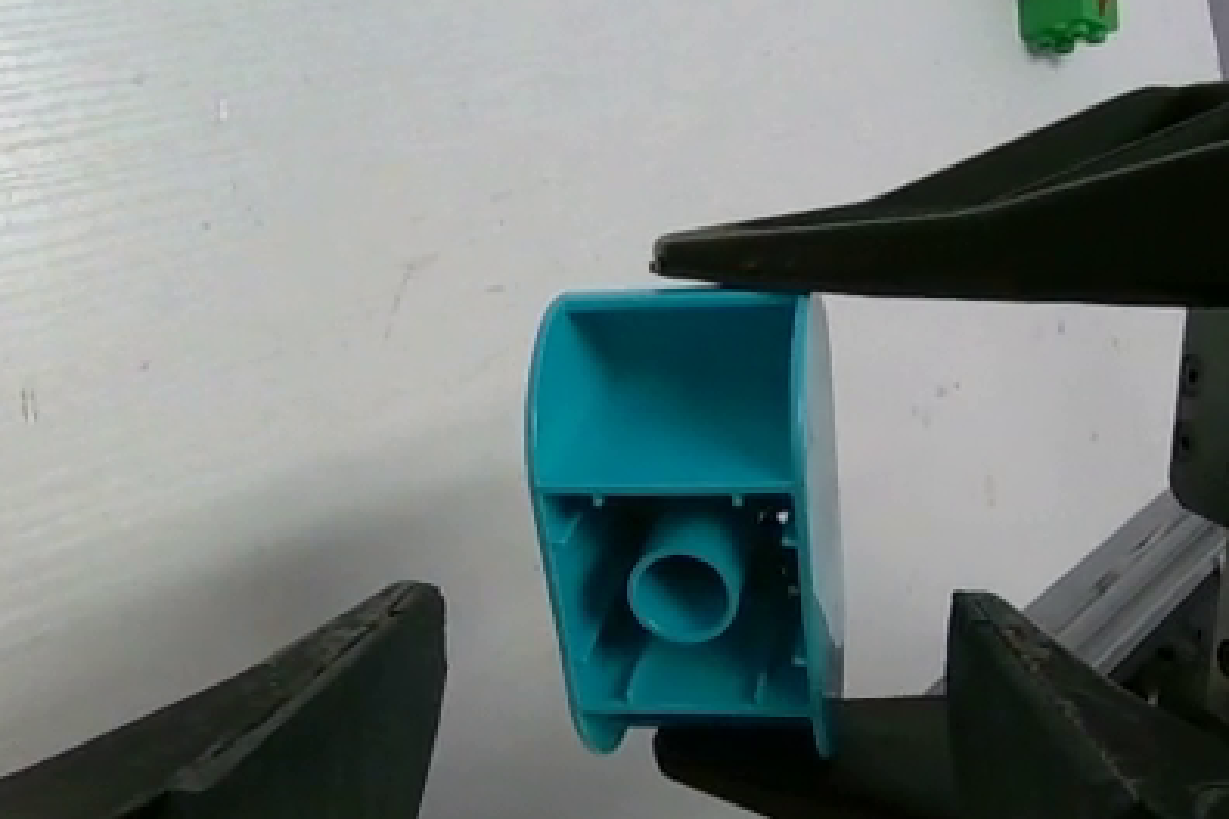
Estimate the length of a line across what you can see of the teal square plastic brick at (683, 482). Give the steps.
True size ≈ 5.3 cm
Opposite edges: (674, 289), (694, 719)
Size in the image = √((694 - 674)² + (719 - 289)²) = 430 px
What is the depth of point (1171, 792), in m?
0.083
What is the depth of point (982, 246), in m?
0.131
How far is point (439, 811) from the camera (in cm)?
32.6
